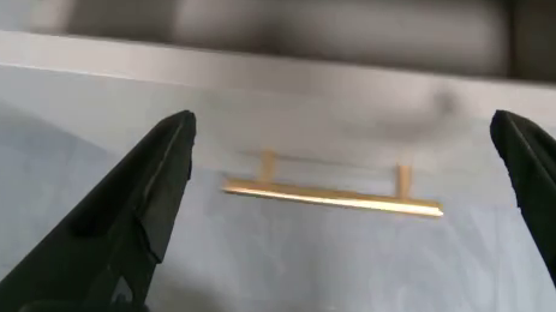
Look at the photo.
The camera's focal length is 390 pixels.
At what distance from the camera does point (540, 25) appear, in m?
~0.286 metres

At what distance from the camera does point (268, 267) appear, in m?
~0.666 metres

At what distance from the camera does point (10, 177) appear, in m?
~0.757 metres

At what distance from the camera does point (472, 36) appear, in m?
~0.334 metres

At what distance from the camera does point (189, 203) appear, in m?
~0.706 metres

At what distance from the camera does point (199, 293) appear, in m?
~0.672 metres

